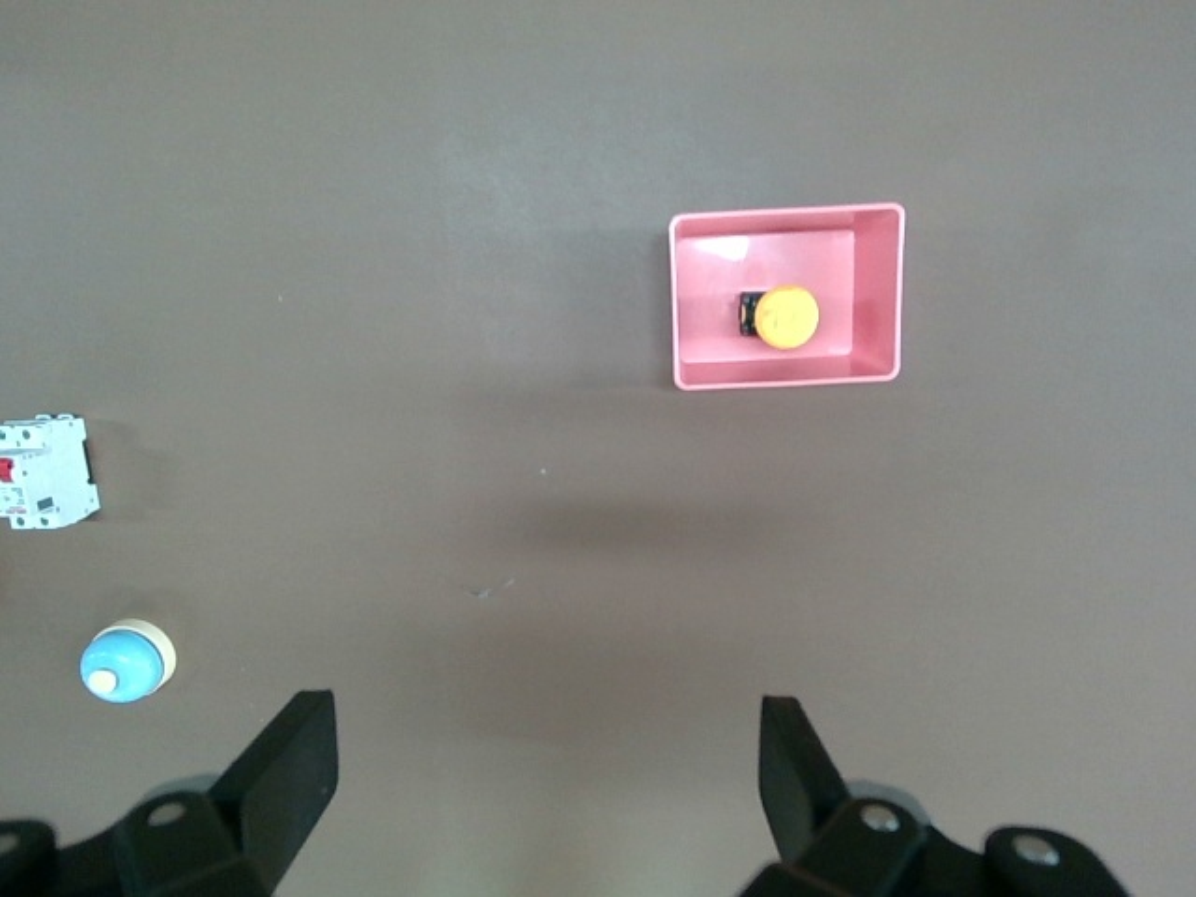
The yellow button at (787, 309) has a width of 3.8 cm.
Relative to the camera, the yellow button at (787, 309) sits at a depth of 44.4 cm.
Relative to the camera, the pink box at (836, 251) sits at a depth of 51.2 cm.
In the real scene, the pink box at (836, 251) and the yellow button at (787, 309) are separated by 10.2 cm, point to point.
